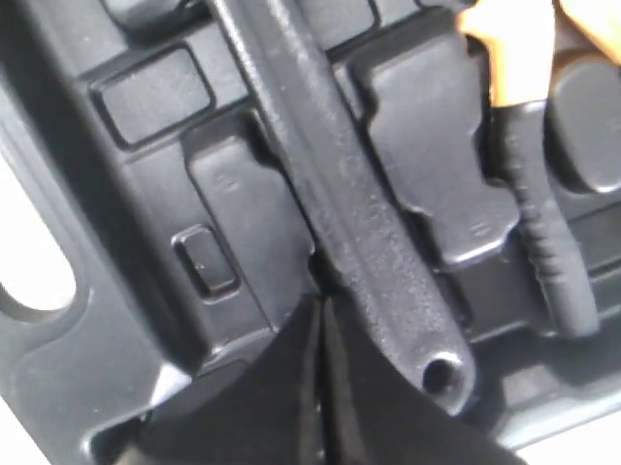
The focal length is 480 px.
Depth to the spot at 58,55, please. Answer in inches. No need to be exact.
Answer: 4 in.
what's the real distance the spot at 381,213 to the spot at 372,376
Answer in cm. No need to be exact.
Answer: 4 cm.
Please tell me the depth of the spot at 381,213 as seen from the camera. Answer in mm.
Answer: 106 mm.
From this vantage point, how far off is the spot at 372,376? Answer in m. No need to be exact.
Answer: 0.08 m.
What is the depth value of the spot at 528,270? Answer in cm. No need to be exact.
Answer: 13 cm.
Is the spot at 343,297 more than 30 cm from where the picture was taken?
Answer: No.
